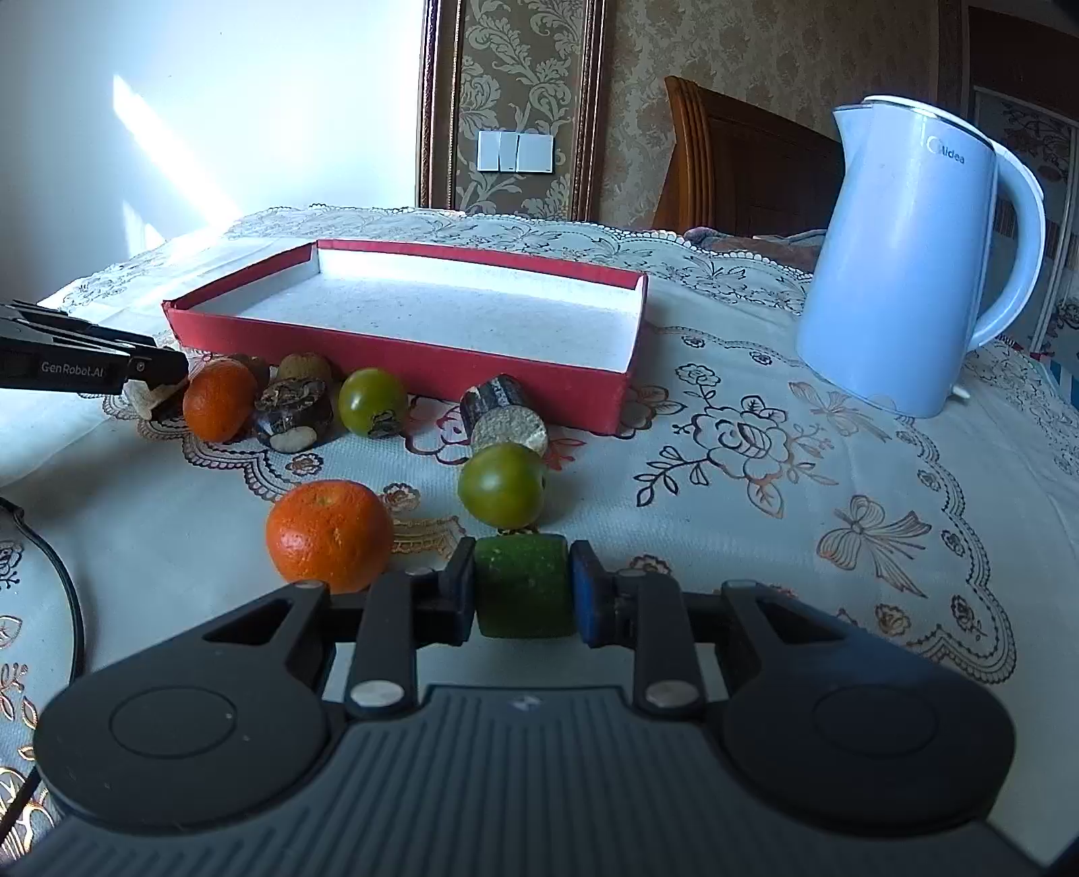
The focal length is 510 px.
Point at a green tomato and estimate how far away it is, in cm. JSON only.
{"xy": [500, 485], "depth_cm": 17.8}
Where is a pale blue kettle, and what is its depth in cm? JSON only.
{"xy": [889, 324], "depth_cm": 28.6}
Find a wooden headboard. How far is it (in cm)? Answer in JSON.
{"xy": [747, 172], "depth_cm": 116.1}
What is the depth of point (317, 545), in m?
0.144
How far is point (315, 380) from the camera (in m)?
0.239
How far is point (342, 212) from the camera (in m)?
0.741
